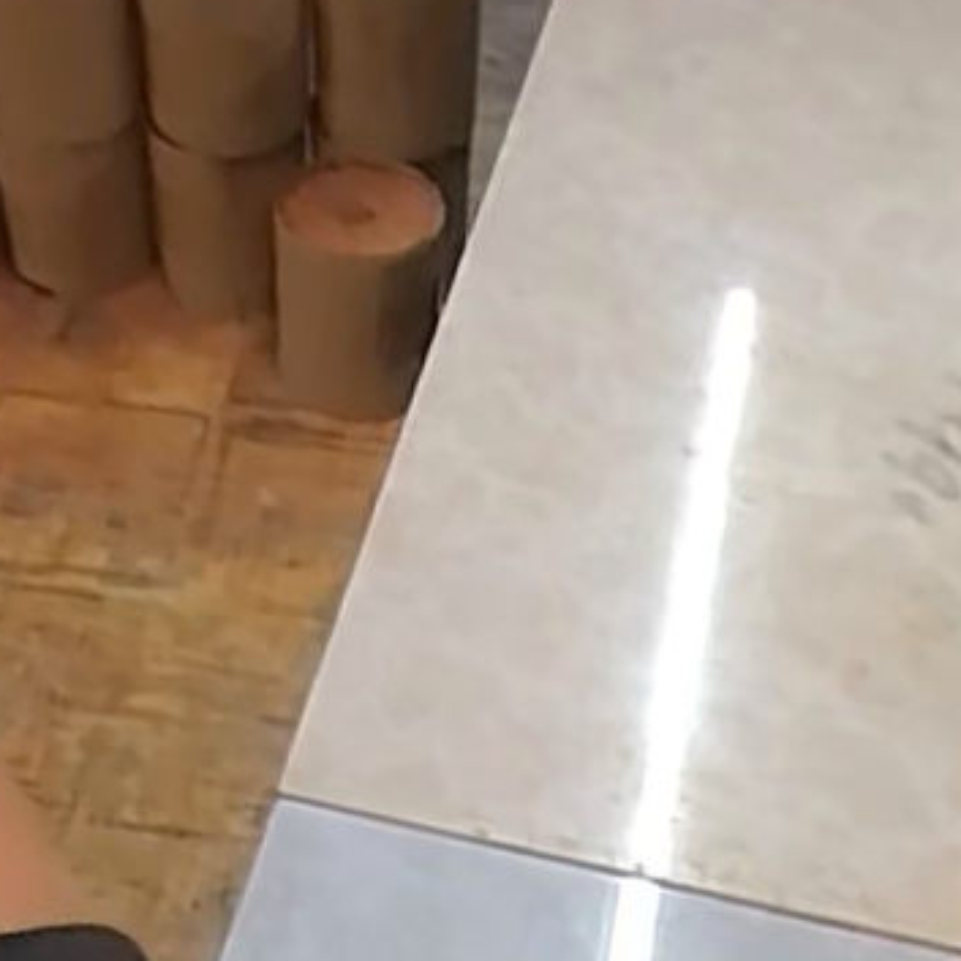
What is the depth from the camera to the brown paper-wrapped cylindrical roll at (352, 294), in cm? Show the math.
Opposite edges: (362, 165), (362, 424)
Real size parallel to the image plane ≈ 13.5 cm
Apparent size = 424 - 165 = 259 px
Focal length ≈ 1680 px
Distance from the camera = focal length · real size / apparent size = 1680 · 13.5 / 259 = 87.6 cm
